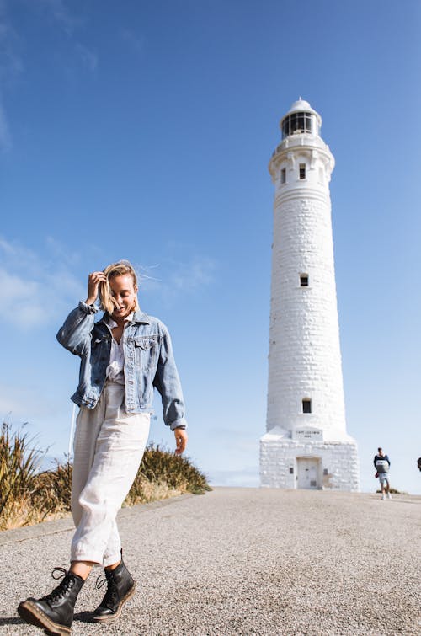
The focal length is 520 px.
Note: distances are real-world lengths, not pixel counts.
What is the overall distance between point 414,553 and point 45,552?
11.9ft

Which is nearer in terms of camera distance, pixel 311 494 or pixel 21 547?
pixel 21 547

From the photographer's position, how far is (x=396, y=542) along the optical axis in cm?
595

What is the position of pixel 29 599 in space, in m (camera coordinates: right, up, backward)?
(-0.85, -1.33, -2.43)

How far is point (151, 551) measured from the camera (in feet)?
15.7

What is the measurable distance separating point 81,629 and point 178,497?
321 inches

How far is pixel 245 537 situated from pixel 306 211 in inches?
754

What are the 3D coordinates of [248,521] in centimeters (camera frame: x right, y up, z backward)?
(55, -290, -737)

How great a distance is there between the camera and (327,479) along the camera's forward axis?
19797 millimetres

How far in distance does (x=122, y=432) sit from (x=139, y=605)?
3.48 feet

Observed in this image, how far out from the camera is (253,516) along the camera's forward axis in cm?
791

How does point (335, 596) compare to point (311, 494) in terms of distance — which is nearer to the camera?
point (335, 596)

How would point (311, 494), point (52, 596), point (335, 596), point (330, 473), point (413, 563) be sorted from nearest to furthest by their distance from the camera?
point (52, 596) → point (335, 596) → point (413, 563) → point (311, 494) → point (330, 473)

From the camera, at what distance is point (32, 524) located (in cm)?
614

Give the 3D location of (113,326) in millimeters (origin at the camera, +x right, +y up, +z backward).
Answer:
(-622, -54, -3295)

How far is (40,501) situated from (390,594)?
4.93 meters

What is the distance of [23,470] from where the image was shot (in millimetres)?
6656

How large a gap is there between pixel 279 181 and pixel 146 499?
1865cm

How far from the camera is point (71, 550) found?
269 cm

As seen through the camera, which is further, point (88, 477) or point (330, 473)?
point (330, 473)

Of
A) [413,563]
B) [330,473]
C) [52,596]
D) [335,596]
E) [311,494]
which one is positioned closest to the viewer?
[52,596]

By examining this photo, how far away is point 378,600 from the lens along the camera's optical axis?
3.33 meters

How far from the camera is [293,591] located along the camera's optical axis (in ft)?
11.2
